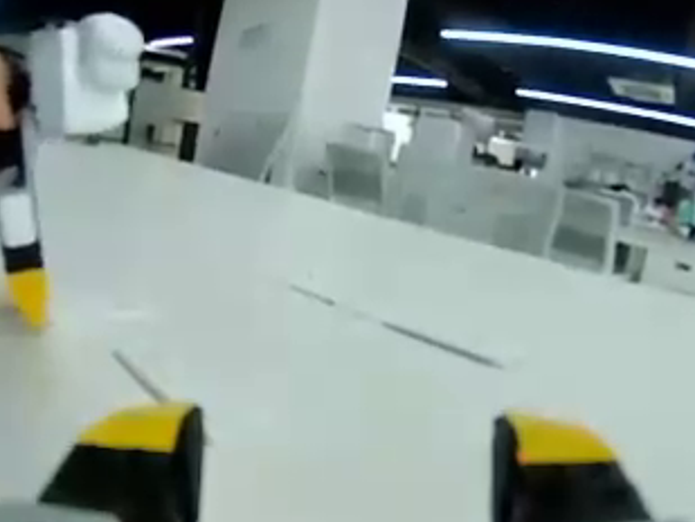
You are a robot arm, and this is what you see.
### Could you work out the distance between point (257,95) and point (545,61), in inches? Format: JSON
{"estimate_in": 125}

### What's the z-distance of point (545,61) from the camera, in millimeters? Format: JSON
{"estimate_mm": 4271}

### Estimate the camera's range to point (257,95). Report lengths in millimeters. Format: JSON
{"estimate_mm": 2765}

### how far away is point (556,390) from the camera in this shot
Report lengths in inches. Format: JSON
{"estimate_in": 13}

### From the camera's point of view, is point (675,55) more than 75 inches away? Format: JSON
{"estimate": true}

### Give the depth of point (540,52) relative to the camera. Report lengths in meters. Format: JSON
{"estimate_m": 4.12}

